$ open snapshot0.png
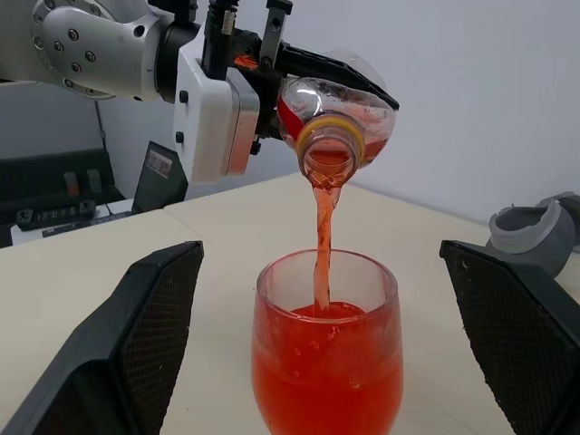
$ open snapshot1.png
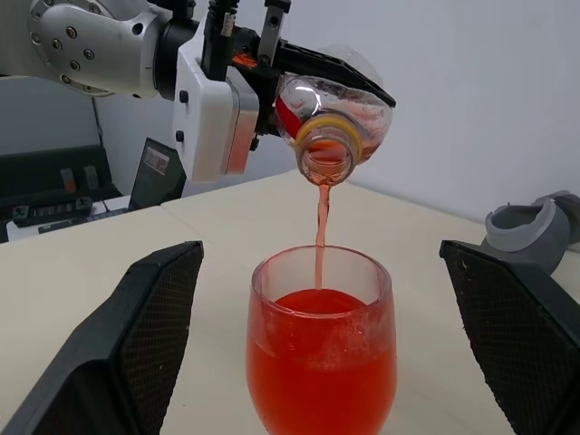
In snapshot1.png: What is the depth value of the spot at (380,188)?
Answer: 78.0 cm
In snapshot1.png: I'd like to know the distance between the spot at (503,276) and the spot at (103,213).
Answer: 109.9 cm
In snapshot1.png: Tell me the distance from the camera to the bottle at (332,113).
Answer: 18.1 cm
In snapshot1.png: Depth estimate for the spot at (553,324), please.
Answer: 6.1 cm
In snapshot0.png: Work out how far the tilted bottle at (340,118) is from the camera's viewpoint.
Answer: 17.3 cm
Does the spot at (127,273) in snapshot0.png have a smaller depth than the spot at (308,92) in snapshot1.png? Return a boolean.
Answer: true
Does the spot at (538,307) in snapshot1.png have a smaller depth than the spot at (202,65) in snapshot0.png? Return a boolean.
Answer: true
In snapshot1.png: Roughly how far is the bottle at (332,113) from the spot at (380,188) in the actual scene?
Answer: 62.5 cm
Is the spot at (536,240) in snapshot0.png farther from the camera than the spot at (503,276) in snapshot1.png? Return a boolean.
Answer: true
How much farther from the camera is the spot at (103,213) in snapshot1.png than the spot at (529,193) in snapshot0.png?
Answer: 44.6 cm
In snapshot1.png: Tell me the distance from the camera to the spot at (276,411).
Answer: 15.4 cm
